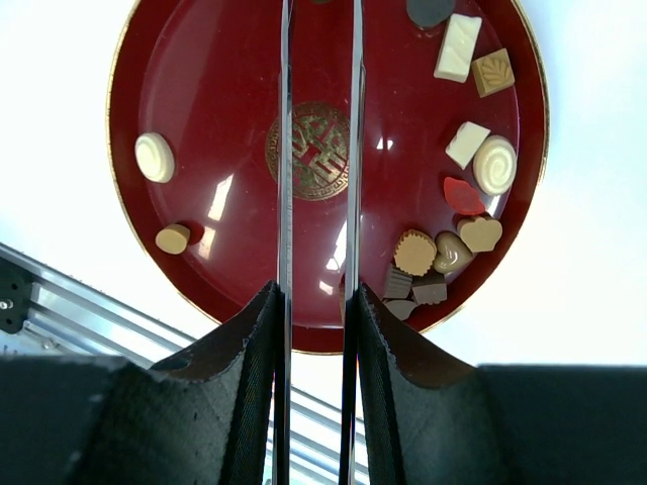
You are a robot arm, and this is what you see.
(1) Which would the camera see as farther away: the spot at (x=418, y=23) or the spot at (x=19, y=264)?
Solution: the spot at (x=19, y=264)
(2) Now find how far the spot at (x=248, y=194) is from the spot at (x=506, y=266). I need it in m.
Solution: approx. 0.198 m
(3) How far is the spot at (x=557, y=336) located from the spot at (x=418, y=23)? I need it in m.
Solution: approx. 0.239 m
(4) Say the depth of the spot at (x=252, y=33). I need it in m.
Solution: approx. 0.272 m
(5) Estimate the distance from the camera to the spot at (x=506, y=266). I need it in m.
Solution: approx. 0.284 m
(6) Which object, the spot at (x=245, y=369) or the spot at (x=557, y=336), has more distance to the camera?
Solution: the spot at (x=557, y=336)
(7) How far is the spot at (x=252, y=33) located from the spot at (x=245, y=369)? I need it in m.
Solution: approx. 0.264 m
